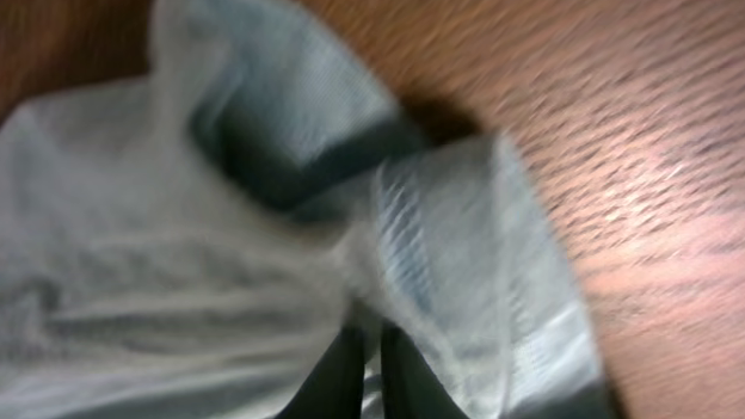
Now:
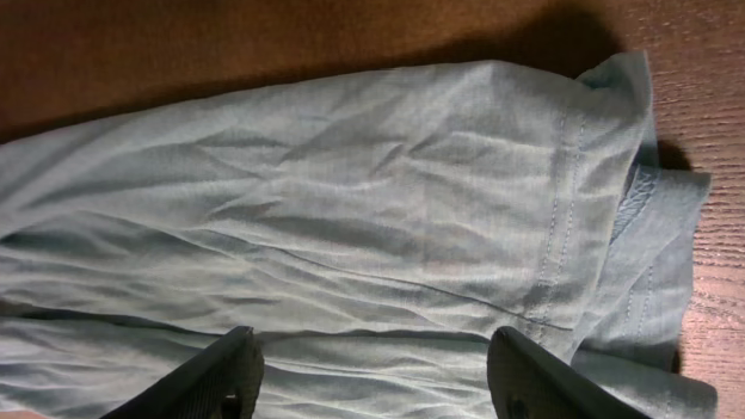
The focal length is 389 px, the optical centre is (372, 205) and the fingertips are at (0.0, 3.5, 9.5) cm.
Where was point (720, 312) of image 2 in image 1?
[632, 310]
